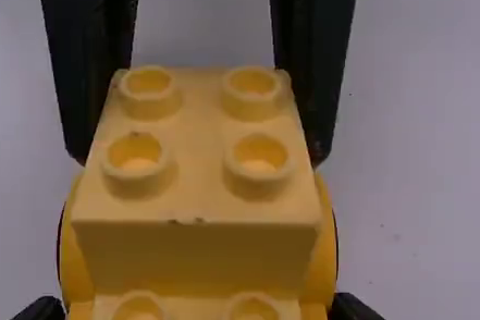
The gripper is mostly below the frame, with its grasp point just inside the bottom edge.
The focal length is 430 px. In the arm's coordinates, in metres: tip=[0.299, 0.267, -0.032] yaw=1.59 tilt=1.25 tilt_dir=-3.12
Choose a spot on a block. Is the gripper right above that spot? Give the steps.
Block: pixel (198, 142)
Spot straight below the gripper: (197, 319)
Error right in the picture ≈ 0.001 m
Error up in the picture ≈ 0.007 m
Picture right, in the arm's axes = (cos(yaw), sin(yaw)) = (cos(1.59), sin(1.59)) = (-0.019, 1.000)
Picture up, in the arm's axes = (-sin(yaw), cos(yaw)) = (-1.000, -0.019)
Move = error right × picture right + error up × picture up = 0.001 × (-0.019, 1.000) + 0.007 × (-1.000, -0.019) = (-0.007, 0.001) m
Target = tip + move = (0.299, 0.267) + (-0.007, 0.001) = (0.292, 0.268) m
Distance to move = √((-0.007)² + 0.001²) = 0.007 m
Lined up (within 0.02 m)? 0.007 < 0.02, so yes
